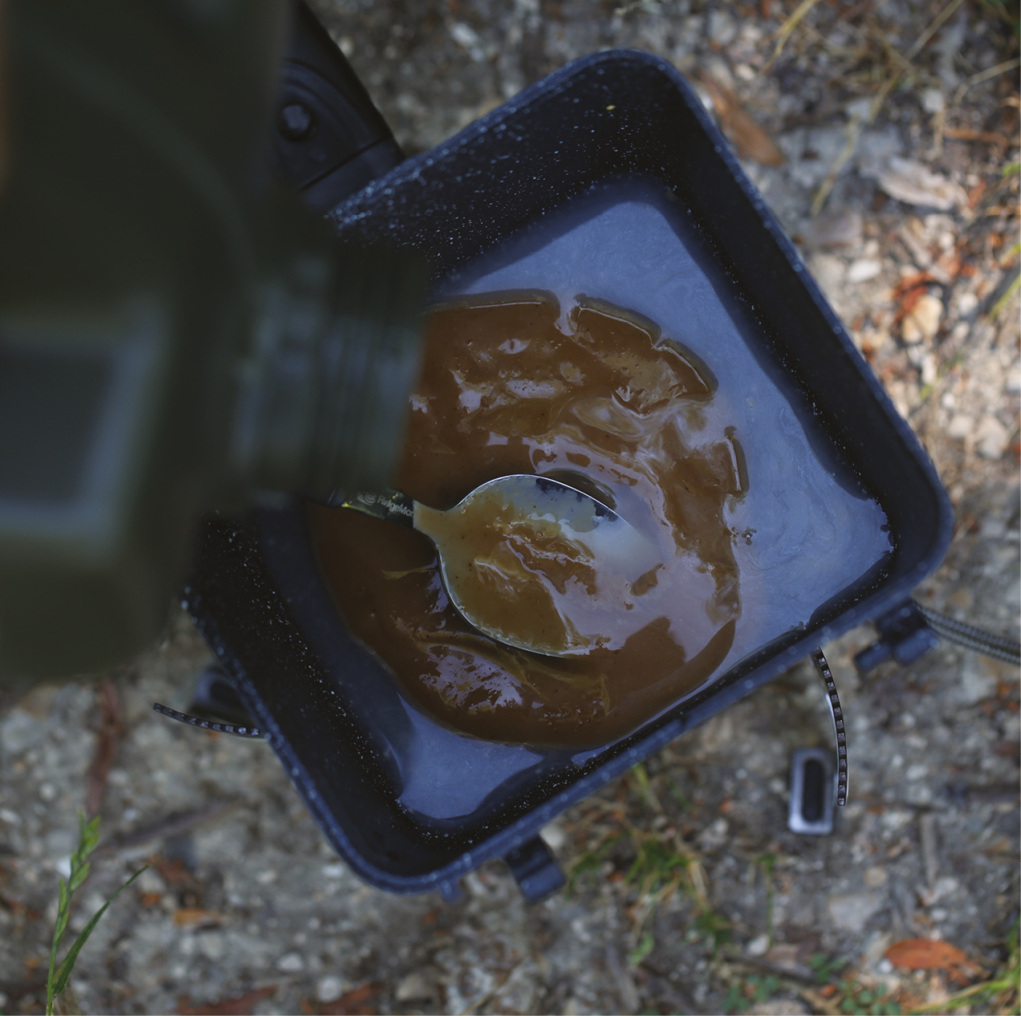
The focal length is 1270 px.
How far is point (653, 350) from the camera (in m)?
0.30
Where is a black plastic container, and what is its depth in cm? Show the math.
Pixel: (455, 229)
Opposite edges: (345, 854), (725, 143)
Size in pixels = sqrt((725 - 345)^2 + (854 - 143)^2) = 806 px
Physical size: about 17.9 cm
Distance = focal length * physical size / size in pixels = 1270 * 17.9 / 806 = 28.2 cm
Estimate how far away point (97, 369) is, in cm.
19.8
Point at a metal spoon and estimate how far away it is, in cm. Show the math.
Pixel: (531, 560)
Opposite edges: (347, 498), (629, 593)
Size in pixels = sqrt((629 - 347)^2 + (593 - 498)^2) = 298 px
Physical size: about 6.8 cm
Distance = focal length * physical size / size in pixels = 1270 * 6.8 / 298 = 29.0 cm
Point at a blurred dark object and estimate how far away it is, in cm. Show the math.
Pixel: (811, 792)
Opposite edges: (811, 747), (811, 834)
Size in pixels = 834 - 747 = 87 px
Physical size: about 2.4 cm
Distance = focal length * physical size / size in pixels = 1270 * 2.4 / 87 = 35.0 cm
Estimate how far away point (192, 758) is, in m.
0.35
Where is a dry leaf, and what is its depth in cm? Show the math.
Pixel: (920, 186)
Opposite edges: (879, 171), (967, 202)
Size in pixels = sqrt((967 - 879)^2 + (202 - 171)^2) = 93 px
Physical size: about 2.5 cm
Distance = focal length * physical size / size in pixels = 1270 * 2.5 / 93 = 34.1 cm
